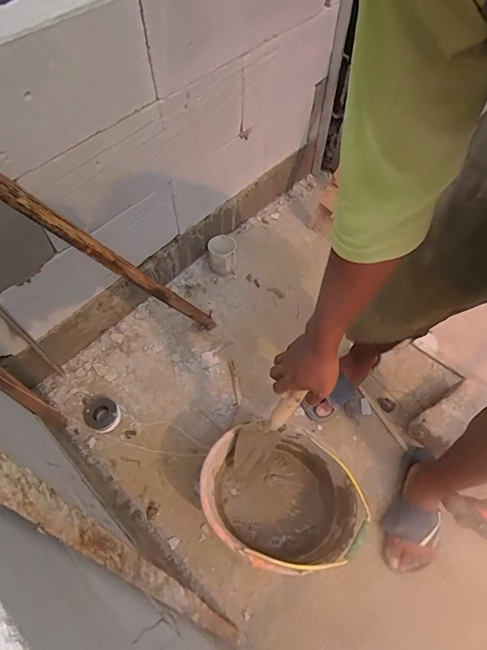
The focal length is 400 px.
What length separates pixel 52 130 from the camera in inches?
37.26

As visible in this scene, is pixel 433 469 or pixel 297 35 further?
pixel 297 35

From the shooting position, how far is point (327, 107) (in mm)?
1408

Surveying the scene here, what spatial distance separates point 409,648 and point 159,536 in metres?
0.62

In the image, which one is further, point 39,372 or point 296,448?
point 39,372

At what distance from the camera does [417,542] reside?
935 millimetres

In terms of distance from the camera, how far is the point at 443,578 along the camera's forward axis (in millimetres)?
973

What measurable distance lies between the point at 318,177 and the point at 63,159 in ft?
3.74

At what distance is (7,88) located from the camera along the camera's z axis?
70.7 centimetres

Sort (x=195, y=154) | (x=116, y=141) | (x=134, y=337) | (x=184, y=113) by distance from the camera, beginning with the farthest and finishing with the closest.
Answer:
(x=134, y=337) > (x=195, y=154) > (x=184, y=113) > (x=116, y=141)

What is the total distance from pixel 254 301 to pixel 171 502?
2.136ft

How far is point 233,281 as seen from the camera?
4.484 ft

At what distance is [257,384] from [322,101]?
981 mm

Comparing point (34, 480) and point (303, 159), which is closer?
point (34, 480)

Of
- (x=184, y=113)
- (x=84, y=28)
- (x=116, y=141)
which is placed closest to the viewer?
(x=84, y=28)

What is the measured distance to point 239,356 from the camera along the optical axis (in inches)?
48.41

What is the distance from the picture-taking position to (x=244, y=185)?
53.66 inches

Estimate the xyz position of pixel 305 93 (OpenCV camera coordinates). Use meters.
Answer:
(0.198, -0.739, 1.287)

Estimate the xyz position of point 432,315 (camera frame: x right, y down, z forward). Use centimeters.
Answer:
(32.4, -1.6, 69.4)

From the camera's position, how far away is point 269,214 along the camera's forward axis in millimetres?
1555

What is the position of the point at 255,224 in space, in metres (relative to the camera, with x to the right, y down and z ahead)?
(0.046, -0.379, 1.520)

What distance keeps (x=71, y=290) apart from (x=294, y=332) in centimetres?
66.5

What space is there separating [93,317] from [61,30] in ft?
2.27
